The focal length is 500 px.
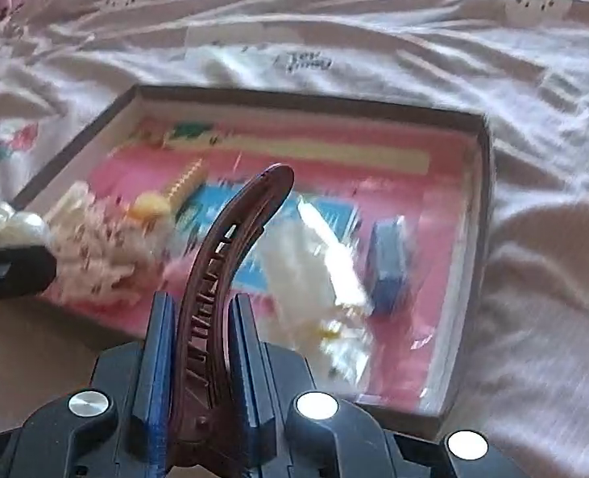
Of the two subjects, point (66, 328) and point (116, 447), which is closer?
point (116, 447)

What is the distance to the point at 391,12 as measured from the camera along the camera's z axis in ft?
1.76

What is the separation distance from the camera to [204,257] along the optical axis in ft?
0.41

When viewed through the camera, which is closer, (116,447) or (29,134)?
(116,447)

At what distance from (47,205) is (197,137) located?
0.14m

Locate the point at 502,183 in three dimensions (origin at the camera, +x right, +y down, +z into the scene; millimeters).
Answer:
(144, -34, 318)

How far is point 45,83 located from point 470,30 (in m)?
0.48

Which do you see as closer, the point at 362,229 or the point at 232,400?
the point at 232,400

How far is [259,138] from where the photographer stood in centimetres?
39.0

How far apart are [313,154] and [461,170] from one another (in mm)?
112

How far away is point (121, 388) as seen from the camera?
0.277 ft

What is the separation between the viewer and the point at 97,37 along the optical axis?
1.981ft

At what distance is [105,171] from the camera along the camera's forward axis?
0.38 m

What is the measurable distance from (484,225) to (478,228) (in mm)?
18

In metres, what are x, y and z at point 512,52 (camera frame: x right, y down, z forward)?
(0.224, -0.175, 0.436)

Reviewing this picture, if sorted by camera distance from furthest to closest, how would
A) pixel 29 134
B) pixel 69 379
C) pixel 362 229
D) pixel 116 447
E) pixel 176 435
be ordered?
1. pixel 29 134
2. pixel 362 229
3. pixel 69 379
4. pixel 176 435
5. pixel 116 447

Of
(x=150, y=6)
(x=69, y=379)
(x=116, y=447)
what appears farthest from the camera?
(x=150, y=6)

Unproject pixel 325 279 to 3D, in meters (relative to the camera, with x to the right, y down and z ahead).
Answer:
(0.015, 0.019, 0.227)

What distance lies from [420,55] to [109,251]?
0.35 meters

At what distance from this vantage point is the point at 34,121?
0.45 metres

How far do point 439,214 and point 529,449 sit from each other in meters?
0.17

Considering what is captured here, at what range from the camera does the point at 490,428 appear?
0.694ft

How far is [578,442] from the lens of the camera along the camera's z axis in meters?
0.19
